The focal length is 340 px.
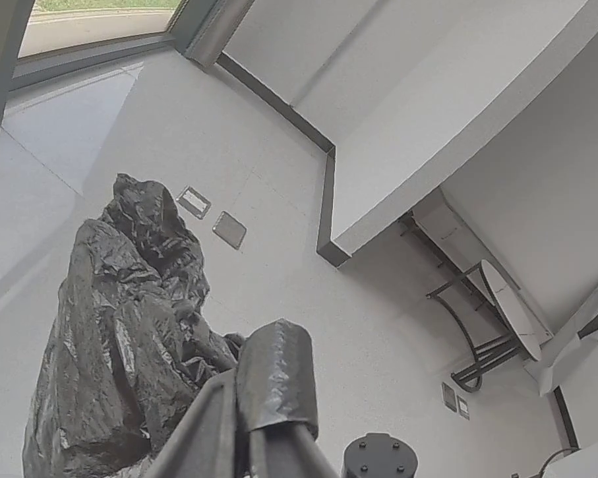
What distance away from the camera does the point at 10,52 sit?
60.7cm

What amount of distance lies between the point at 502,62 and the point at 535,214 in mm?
1691

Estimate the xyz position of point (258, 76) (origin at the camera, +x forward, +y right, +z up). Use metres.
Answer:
(2.274, -0.267, 1.167)

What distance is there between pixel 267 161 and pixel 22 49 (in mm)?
1266

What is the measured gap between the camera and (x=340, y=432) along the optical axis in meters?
1.055

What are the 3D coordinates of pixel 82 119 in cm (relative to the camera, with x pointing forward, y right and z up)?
(100.4, -75.9, 41.8)

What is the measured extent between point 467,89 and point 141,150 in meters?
1.359

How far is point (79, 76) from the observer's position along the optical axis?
1.108 metres

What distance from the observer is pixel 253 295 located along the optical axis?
3.744 feet

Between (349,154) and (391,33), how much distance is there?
87.5cm

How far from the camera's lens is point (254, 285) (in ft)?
3.834

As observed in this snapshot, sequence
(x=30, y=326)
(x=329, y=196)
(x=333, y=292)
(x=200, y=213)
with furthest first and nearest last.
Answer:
1. (x=329, y=196)
2. (x=333, y=292)
3. (x=200, y=213)
4. (x=30, y=326)

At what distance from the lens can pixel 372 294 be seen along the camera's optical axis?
1742 mm

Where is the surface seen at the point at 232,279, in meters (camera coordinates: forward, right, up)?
(1.114, -0.217, -0.135)

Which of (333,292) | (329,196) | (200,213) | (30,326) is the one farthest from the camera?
(329,196)

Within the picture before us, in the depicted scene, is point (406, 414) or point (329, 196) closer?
point (406, 414)

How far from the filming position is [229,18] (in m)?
1.780

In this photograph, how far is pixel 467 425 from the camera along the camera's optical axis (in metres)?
1.674

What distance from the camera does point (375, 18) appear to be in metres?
1.982

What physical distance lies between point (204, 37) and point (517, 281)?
312.7 cm

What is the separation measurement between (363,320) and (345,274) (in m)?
0.235

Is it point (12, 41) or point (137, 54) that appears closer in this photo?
point (12, 41)

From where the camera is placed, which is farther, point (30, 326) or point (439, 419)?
point (439, 419)
